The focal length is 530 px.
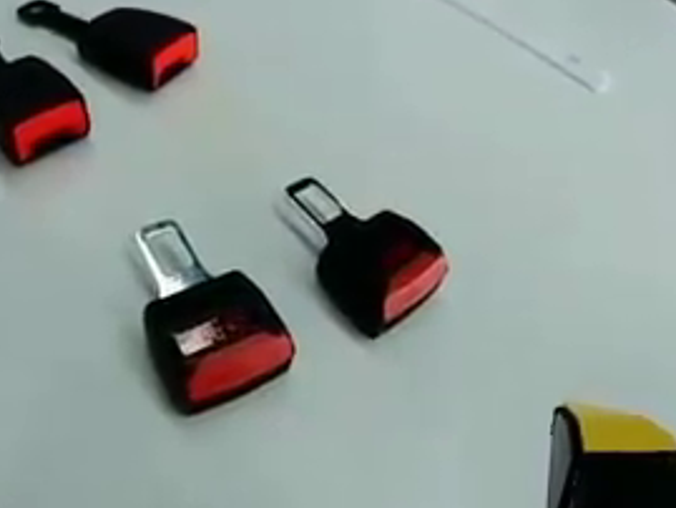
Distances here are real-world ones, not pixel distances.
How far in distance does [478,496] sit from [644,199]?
12.76 inches

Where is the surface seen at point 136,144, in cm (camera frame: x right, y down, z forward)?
(-12.0, -6.5, 29.9)

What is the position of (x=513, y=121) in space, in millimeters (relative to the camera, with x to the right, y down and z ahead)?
(154, -107, 430)

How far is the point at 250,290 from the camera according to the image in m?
0.229

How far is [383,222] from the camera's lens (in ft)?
0.911

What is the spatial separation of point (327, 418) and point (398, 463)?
38 millimetres

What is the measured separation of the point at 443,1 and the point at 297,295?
453 millimetres

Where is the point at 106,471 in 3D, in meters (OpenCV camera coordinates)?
(-0.087, 0.090, 0.187)

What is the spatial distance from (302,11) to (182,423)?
0.385 meters

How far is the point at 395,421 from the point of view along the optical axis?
238 millimetres

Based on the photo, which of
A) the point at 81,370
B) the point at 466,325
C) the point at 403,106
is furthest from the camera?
the point at 403,106

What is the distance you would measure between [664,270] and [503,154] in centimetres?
16.4

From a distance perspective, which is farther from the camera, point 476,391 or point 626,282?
point 626,282

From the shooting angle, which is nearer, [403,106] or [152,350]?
[152,350]

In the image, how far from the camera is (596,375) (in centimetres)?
28.5

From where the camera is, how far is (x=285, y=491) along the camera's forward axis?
204mm

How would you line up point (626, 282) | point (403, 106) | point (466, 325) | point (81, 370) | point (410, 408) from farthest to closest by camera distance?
1. point (403, 106)
2. point (626, 282)
3. point (466, 325)
4. point (410, 408)
5. point (81, 370)

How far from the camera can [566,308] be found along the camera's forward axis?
311 mm

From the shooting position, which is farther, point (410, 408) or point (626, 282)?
point (626, 282)

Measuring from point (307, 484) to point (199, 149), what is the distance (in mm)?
203

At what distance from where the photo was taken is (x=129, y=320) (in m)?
0.231

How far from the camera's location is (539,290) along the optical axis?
1.029ft

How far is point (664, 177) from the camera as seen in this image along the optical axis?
1.515 feet
